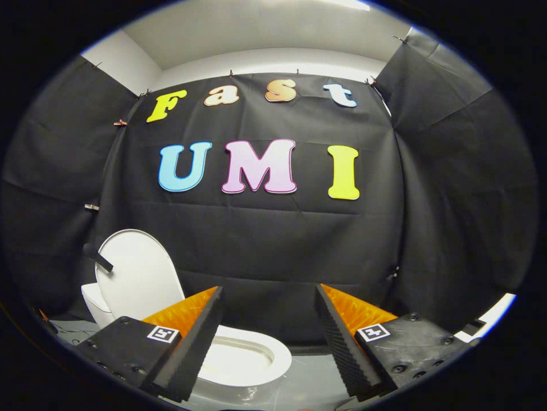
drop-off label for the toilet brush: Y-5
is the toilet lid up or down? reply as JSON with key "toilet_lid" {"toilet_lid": "up"}
distance camera the point at x=346, y=225 approx. 82.7 cm
distance from camera to the black cloth wall seen at x=267, y=246? approx. 83.0 cm
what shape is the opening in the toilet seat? roughly oval
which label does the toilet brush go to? Y-5
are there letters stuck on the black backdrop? yes, there are
Of the point at x=319, y=113 and the point at x=271, y=299, which is a longer way from the camera? the point at x=319, y=113
